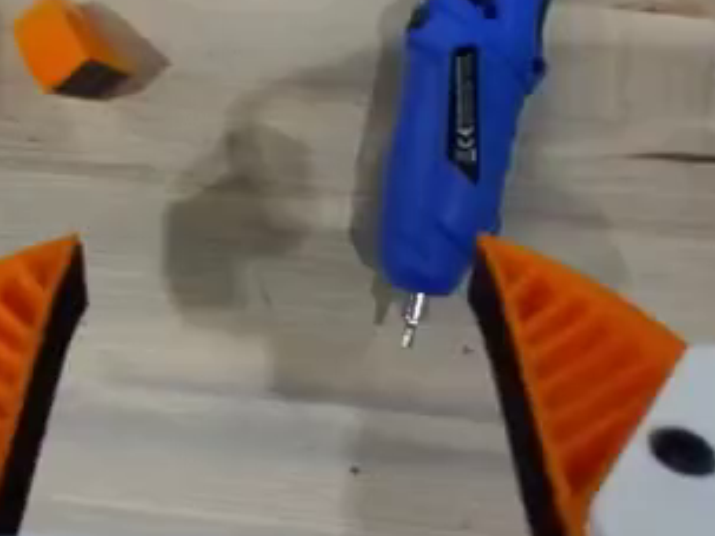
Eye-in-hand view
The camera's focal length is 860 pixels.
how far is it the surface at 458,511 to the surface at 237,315 13 cm.
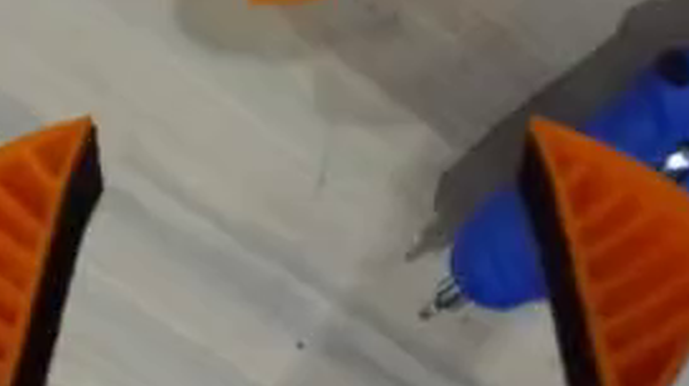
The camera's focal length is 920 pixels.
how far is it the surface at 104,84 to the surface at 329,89 8 cm.
